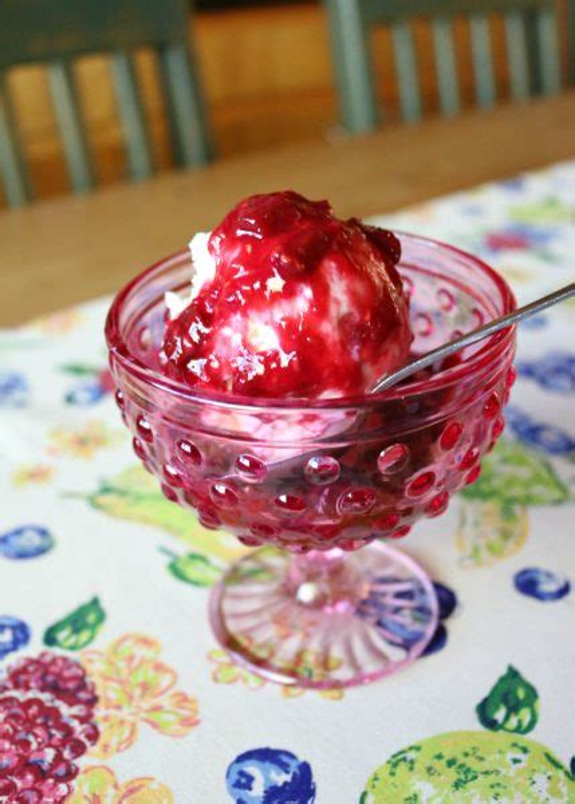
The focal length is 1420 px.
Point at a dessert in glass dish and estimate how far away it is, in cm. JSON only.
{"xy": [311, 421], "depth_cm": 34.7}
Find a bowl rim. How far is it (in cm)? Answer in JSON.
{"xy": [326, 402], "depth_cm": 34.5}
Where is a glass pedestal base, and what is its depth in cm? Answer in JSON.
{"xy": [323, 615], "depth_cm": 41.3}
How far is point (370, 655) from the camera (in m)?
0.394
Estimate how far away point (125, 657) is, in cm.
40.0
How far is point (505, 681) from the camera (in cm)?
38.0
